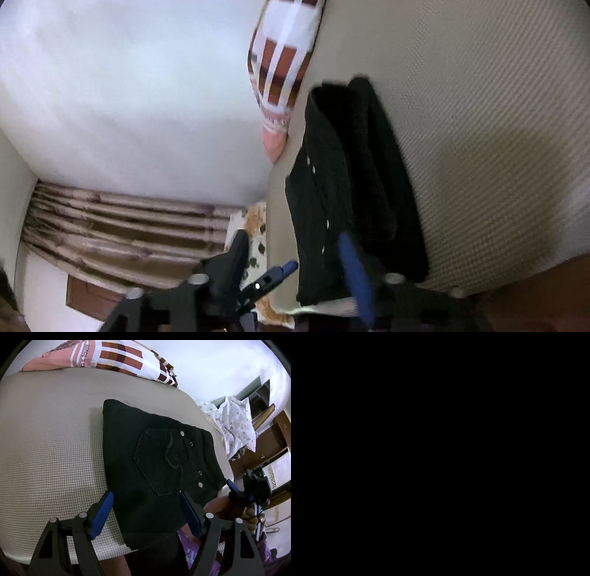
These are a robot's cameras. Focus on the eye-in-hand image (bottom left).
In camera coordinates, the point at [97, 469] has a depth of 16.5 centimeters.
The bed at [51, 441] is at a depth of 13.6 centimeters.
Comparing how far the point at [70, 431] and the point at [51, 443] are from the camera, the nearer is the point at [51, 443].
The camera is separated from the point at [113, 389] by 26.0 centimeters.
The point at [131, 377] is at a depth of 33.8 centimeters.
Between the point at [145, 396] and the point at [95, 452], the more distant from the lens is the point at [145, 396].
